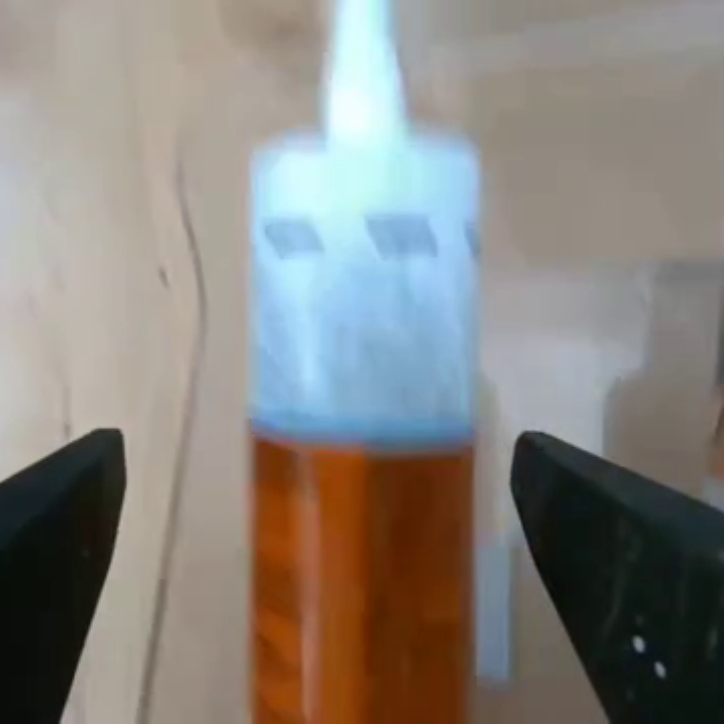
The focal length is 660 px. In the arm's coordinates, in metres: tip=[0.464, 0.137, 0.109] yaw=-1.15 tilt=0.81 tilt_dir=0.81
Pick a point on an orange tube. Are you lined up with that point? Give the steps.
Orange tube: at (363, 483)
Going straight down, the gripper lands at: (332, 476)
Error right in the picture ≈ 0.004 m
Error up in the picture ≈ -0.002 m
Picture right, in the arm's axes = (cos(yaw), sin(yaw)) = (cos(-1.15), sin(-1.15)) = (0.408, -0.913)
Picture up, in the arm's axes = (-sin(yaw), cos(yaw)) = (0.913, 0.408)
Move = error right × picture right + error up × picture up = 0.004 × (0.408, -0.913) + (-0.002) × (0.913, 0.408) = (0.000, -0.004) m
Target = tip + move = (0.464, 0.137) + (0.000, -0.004) = (0.464, 0.133) m
Length of the move = √(0.000² + (-0.004)²) = 0.004 m
Lined up (within 0.02 m)? 0.004 < 0.02, so yes
